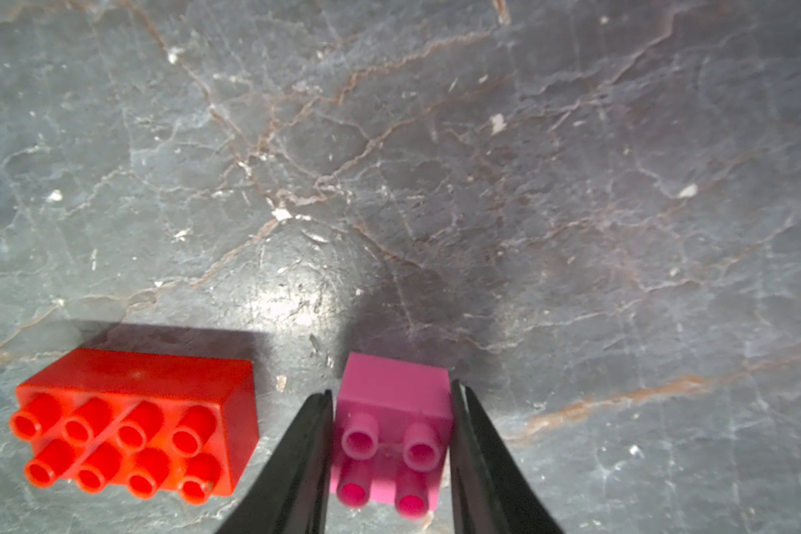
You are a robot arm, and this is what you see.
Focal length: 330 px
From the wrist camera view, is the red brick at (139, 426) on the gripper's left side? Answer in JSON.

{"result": true}

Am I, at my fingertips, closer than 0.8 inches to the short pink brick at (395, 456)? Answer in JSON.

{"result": true}

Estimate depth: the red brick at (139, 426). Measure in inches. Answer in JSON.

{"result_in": 3.6}

